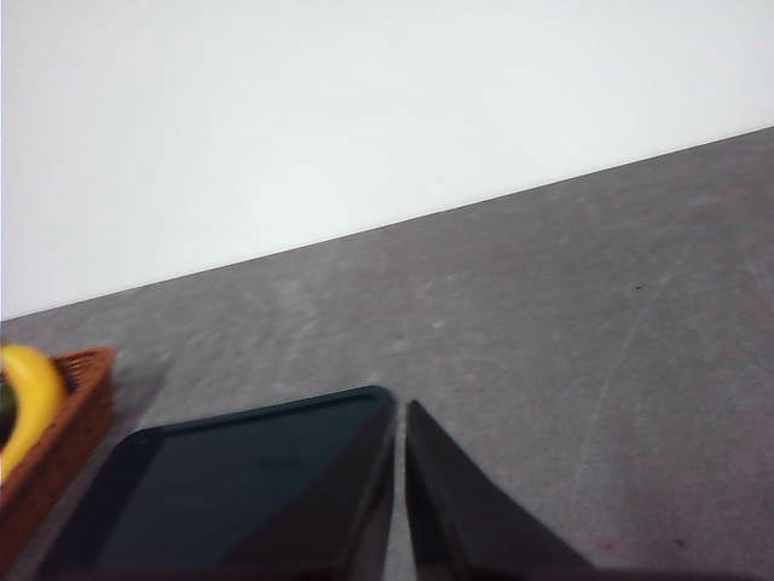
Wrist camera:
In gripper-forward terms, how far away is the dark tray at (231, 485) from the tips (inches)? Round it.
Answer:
9 in.
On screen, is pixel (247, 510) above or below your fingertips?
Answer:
Below.
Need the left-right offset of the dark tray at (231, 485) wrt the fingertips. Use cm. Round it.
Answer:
Left 13 cm.
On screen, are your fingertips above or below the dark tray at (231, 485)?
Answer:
Above.
